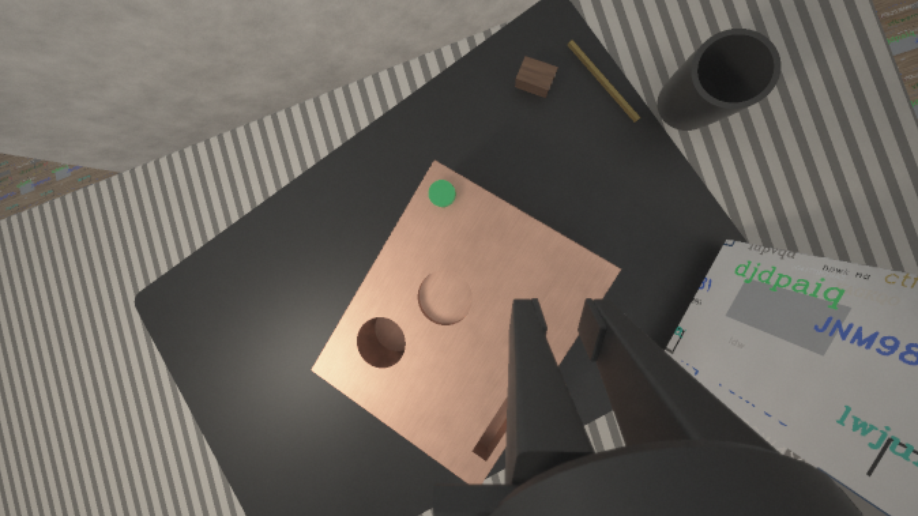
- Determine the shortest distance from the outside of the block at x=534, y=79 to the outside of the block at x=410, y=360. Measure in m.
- about 0.091 m
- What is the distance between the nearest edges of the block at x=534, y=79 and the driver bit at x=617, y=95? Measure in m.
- about 0.022 m
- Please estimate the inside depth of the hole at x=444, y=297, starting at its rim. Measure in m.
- about 0.005 m
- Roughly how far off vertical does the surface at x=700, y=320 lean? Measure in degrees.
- about 20 degrees
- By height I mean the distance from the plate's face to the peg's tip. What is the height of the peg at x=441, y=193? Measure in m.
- about 0.007 m
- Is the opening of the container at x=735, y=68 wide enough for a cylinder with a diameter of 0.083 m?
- no
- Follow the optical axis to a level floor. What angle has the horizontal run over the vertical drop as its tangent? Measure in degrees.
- about 8 degrees
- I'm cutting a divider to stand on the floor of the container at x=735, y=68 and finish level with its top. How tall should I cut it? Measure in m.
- about 0.054 m
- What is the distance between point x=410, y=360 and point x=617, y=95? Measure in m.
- about 0.256 m
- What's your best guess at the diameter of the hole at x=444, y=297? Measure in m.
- about 0.038 m
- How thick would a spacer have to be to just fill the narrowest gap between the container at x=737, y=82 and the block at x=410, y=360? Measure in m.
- about 0.117 m
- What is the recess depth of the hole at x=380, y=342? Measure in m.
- about 0.039 m
